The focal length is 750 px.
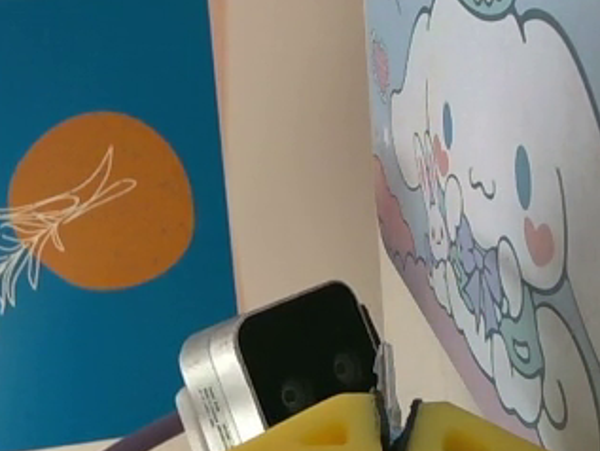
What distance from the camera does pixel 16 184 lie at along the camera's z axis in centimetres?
68.7

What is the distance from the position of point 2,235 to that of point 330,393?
0.578 meters

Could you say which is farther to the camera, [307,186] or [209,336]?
[307,186]

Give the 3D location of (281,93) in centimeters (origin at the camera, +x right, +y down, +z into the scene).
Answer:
(-1.6, -12.1, 68.4)

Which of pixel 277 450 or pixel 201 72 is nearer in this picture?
pixel 277 450

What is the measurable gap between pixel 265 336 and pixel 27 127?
559mm

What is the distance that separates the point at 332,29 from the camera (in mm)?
674

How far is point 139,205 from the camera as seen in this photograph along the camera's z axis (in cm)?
69.8

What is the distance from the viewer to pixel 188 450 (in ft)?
2.402

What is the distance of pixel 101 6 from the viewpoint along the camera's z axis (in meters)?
0.661

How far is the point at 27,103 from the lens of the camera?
2.210 feet

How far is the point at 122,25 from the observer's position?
2.182 ft

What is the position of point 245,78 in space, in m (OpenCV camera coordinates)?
(-0.049, -0.134, 0.680)

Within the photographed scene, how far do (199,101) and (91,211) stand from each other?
0.453ft

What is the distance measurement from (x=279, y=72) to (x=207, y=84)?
65 mm

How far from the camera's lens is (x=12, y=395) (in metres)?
0.725

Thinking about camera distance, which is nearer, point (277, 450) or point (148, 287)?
point (277, 450)
